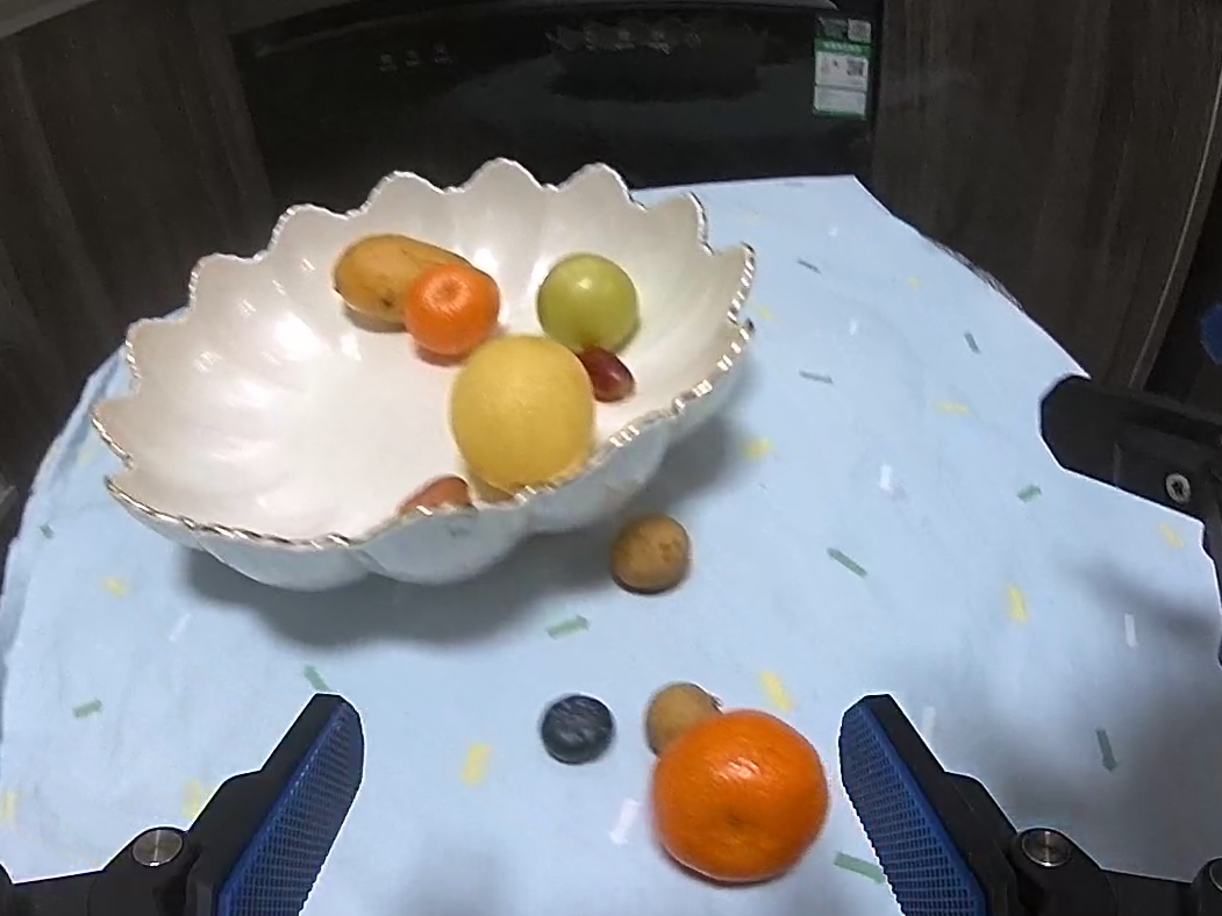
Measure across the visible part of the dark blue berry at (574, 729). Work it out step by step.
Real size ≈ 2.2 cm
Endpoints: (540, 729), (615, 729)
Apparent size = 615 − 540 = 75 px
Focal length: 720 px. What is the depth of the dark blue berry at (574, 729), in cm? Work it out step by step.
Depth = focal length × real size ÷ apparent size = 720 × 2.2 ÷ 75 = 21.1 cm
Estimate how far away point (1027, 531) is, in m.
0.242
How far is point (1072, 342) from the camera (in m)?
0.564
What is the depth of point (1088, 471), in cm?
11.1
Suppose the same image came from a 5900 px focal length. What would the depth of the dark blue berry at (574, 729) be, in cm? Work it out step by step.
Depth = focal length × real size ÷ apparent size = 5900 × 2.2 ÷ 75 = 173.1 cm
